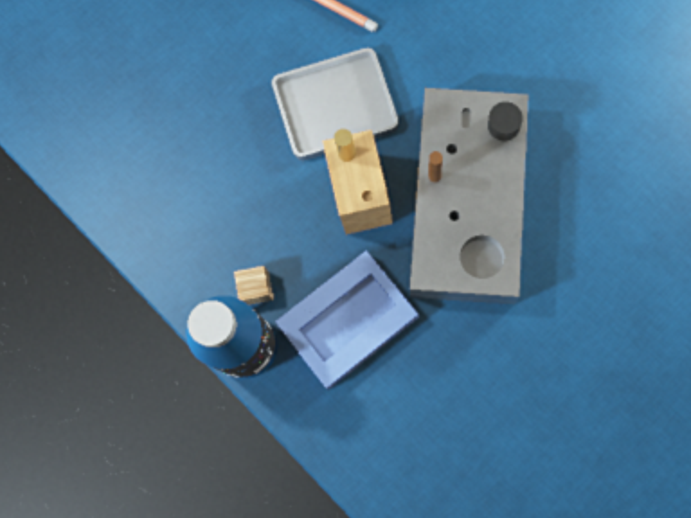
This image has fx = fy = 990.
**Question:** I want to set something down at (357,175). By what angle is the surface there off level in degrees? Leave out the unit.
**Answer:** 0

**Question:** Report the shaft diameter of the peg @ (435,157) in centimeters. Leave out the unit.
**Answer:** 1

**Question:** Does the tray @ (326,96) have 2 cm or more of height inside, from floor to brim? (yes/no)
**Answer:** no

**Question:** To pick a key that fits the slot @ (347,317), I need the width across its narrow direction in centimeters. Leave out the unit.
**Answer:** 3

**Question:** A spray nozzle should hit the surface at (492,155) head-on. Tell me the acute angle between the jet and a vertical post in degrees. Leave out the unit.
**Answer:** 0

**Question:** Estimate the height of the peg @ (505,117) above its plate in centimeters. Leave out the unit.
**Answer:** 2

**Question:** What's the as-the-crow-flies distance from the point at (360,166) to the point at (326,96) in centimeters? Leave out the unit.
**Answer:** 11

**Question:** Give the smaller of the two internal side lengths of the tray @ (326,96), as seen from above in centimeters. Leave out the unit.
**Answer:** 7

